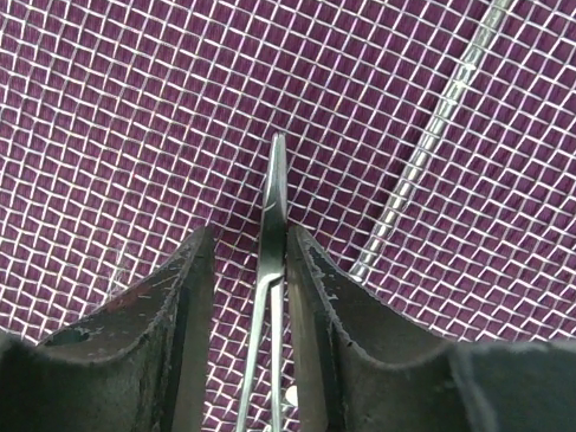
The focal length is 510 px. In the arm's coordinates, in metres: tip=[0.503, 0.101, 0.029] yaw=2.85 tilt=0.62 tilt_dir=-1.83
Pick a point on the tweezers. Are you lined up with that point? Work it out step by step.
Tweezers: at (273, 204)
Where the gripper would land if lowered vertically: (252, 232)
Offset right in the image ≈ 0.006 m
Offset up in the image ≈ 0.011 m
Image right, in the arm's axes = (cos(yaw), sin(yaw)) = (cos(2.85), sin(2.85)) = (-0.958, 0.287)
Image up, in the arm's axes = (-sin(yaw), cos(yaw)) = (-0.287, -0.958)
Move = offset right × image right + offset up × image up = 0.006 × (-0.958, 0.287) + 0.011 × (-0.287, -0.958) = (-0.009, -0.009) m
Goal = tip + move = (0.503, 0.101) + (-0.009, -0.009) = (0.494, 0.092) m
Distance to move = √((-0.009)² + (-0.009)²) = 0.013 m
Lined up (within 0.02 m)? 0.013 < 0.02, so yes
